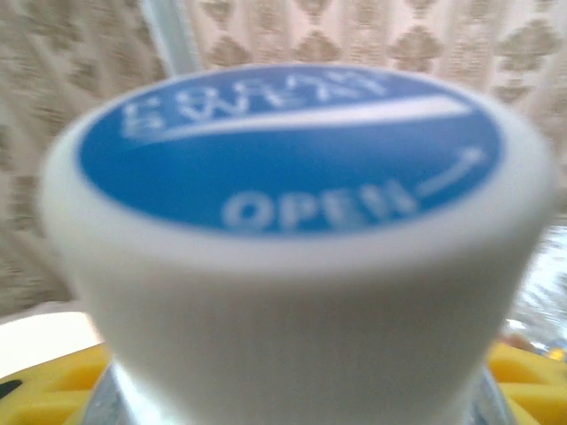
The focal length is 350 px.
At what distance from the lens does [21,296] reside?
345mm

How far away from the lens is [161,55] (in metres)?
0.530

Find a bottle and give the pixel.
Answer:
(292, 177)

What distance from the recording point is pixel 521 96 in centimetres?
49.9

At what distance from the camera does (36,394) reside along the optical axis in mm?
59

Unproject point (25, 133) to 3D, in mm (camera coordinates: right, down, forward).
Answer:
(-257, -79, 336)

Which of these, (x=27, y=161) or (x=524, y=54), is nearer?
(x=27, y=161)

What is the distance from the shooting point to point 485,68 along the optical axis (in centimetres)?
48.3

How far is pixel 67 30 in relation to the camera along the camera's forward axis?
373 millimetres

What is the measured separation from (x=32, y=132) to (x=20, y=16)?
107 mm

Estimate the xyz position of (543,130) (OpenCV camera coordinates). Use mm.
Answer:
(398, -128, 528)

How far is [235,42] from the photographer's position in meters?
0.535

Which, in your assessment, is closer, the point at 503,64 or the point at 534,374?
the point at 534,374

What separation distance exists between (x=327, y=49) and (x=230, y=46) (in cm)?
15.3

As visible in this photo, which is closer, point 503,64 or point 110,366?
point 110,366

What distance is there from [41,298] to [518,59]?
2.166ft

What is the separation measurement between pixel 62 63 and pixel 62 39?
2.5cm

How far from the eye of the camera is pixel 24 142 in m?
0.336
